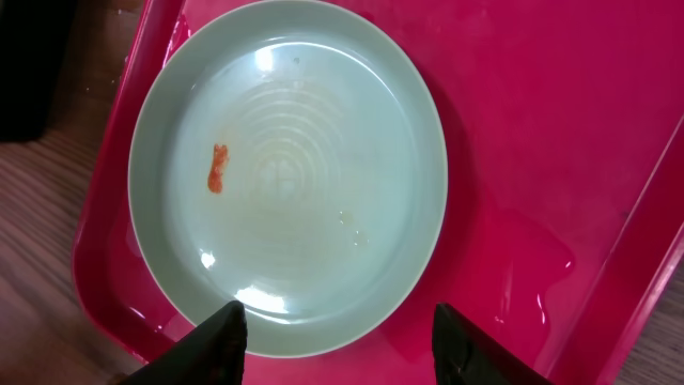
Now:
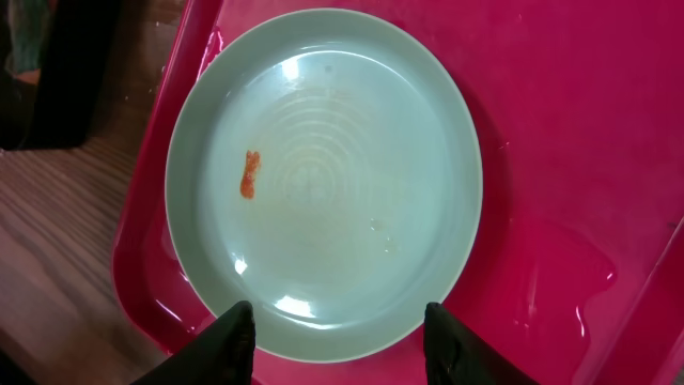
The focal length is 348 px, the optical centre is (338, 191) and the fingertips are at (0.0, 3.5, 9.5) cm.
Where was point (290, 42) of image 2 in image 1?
[258, 32]
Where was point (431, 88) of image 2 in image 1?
[398, 81]
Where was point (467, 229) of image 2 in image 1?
[433, 221]
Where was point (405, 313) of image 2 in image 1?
[373, 307]
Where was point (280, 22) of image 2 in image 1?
[249, 11]
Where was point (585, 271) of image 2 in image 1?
[545, 260]
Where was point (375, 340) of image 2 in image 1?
[343, 334]
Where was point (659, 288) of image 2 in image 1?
[613, 274]
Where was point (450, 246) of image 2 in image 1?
[417, 239]
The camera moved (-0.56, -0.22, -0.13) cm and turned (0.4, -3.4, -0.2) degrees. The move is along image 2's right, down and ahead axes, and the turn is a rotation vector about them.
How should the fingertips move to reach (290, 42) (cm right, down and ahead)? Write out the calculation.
Match in image 1: (258, 32)
Lens distortion: small
Without the rotation = (258, 32) rotated by (-0.4, 3.4, 0.2) degrees = (280, 37)
Disparity in x = 280 − 290 = -10 px
Pixels from centre = 280 − 338 = -58 px
Depth = (focal length × move right − pixels from centre × move ahead) / disparity = (348 × (-0.56) − (-58) × (-0.13)) / (-10) = (-194.88 − 7.54) / (-10) = -202.42 / (-10) = 20.2 cm
Right of the camera = (x − centre x) × depth / focal length = (290 − 338) × 20.2 / 348 = -2.8 cm
Down from the camera = (y − centre y) × depth / focal length = (42 − 191) × 20.2 / 348 = -8.6 cm
Offset = (right, down, depth) − fingertips = (-2.8, -8.6, 20.2) − (0.0, 3.5, 9.5) = (-2.8, -12.1, 10.7) cm
Between the fingers? no
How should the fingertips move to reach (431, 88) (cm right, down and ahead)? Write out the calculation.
Match in image 1: (398, 81)
Lens distortion: small
Without the rotation = (398, 81) rotated by (-0.4, 3.4, 0.2) degrees = (420, 83)
Disparity in x = 420 − 431 = -11 px
Pixels from centre = 420 − 338 = 82 px
Depth = (focal length × move right − pixels from centre × move ahead) / disparity = (348 × (-0.56) − 82 × (-0.13)) / (-11) = (-194.88 − (-10.66)) / (-11) = -184.22 / (-11) = 16.7 cm
Right of the camera = (x − centre x) × depth / focal length = (431 − 338) × 16.7 / 348 = 4.5 cm
Down from the camera = (y − centre y) × depth / focal length = (88 − 191) × 16.7 / 348 = -4.9 cm
Offset = (right, down, depth) − fingertips = (4.5, -4.9, 16.7) − (0.0, 3.5, 9.5) = (4.5, -8.4, 7.2) cm
Between the fingers? no
